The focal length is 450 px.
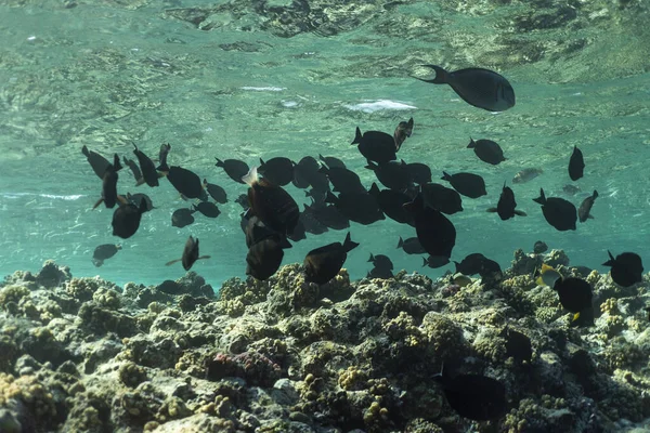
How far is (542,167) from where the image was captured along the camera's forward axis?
25.8 meters

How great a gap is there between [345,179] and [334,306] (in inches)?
70.3

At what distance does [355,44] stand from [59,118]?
38.7ft

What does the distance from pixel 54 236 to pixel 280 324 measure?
3516 cm

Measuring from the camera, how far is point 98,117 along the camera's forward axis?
56.7 ft

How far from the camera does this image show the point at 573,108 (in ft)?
59.7

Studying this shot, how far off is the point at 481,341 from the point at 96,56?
1335cm

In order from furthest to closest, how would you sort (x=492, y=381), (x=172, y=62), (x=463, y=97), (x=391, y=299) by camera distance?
(x=172, y=62)
(x=391, y=299)
(x=463, y=97)
(x=492, y=381)

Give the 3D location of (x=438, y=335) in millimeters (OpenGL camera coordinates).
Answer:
(1321, -1384, -5234)

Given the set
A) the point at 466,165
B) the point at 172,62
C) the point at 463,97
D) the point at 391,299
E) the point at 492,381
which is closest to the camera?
the point at 492,381

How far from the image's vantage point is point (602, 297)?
384 inches

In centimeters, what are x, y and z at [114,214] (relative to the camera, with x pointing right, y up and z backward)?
(-240, 2, -512)

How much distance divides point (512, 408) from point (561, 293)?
4.83ft

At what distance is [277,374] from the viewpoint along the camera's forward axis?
470 cm

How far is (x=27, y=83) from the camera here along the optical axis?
14.6 meters

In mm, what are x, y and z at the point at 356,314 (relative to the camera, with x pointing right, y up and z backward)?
(413, -1268, -5805)

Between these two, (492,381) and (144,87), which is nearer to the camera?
(492,381)

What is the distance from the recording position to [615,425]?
5.79 m

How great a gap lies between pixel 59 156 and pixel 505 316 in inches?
821

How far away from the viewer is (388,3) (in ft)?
37.4

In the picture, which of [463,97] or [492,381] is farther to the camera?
[463,97]

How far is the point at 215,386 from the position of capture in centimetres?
427

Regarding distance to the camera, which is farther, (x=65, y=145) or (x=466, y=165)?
(x=466, y=165)
